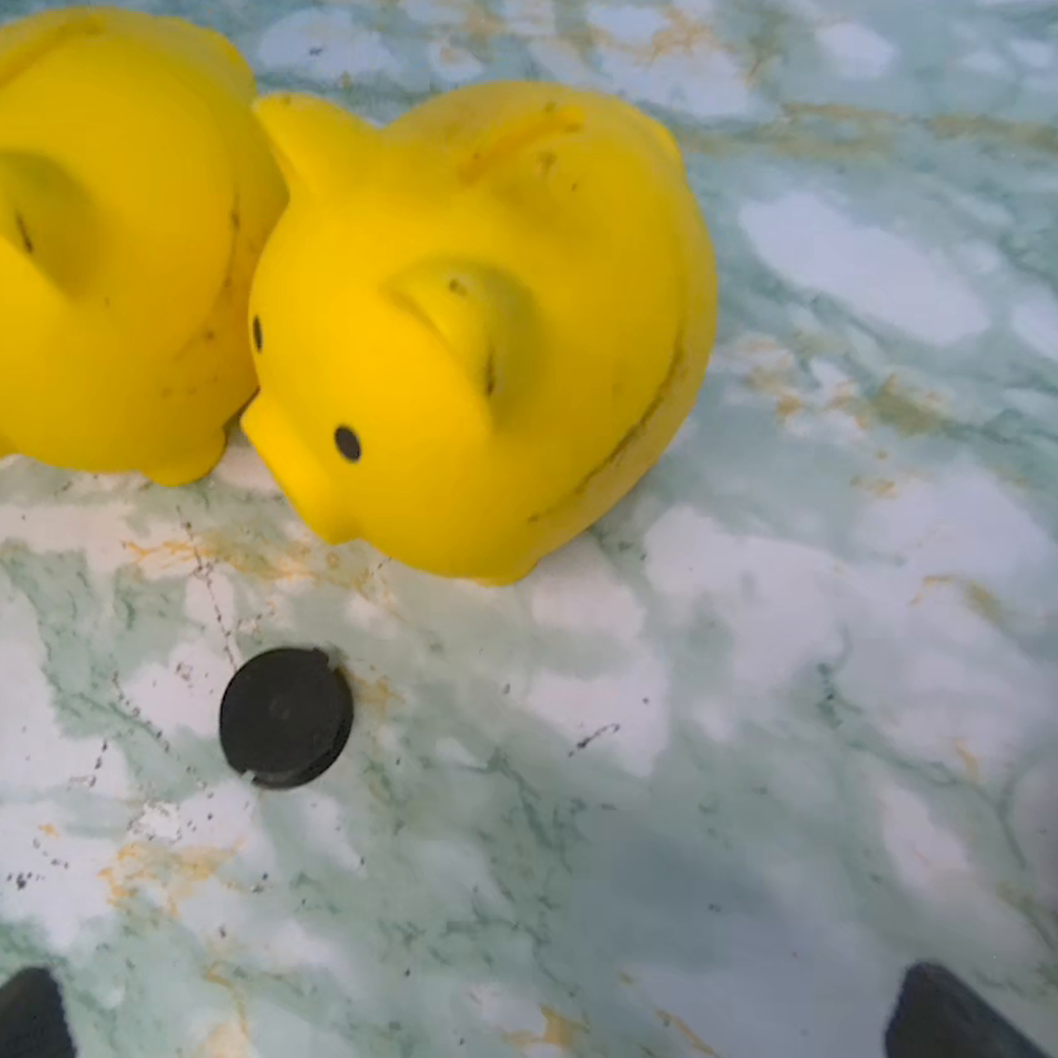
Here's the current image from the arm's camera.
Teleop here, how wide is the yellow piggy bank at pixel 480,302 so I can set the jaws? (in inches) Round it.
~4 in
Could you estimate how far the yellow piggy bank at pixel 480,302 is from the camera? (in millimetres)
~154 mm
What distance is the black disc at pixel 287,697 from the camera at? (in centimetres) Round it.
~23 cm
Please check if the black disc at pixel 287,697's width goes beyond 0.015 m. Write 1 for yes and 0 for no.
1
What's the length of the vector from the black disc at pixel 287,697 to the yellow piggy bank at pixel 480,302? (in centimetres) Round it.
~12 cm
